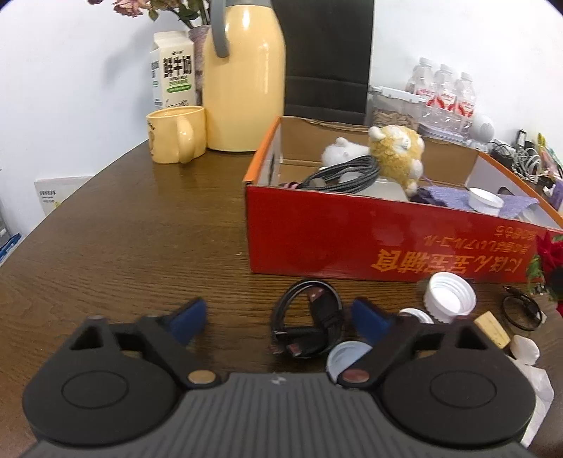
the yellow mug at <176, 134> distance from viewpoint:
34 centimeters
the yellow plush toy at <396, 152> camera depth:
21 centimeters
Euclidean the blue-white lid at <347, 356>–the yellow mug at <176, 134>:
35 centimeters
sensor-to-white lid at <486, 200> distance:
20 centimeters
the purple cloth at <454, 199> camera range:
22 centimeters
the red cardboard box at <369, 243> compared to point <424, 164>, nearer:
the red cardboard box at <369, 243>
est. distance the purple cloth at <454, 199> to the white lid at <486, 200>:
4 centimeters
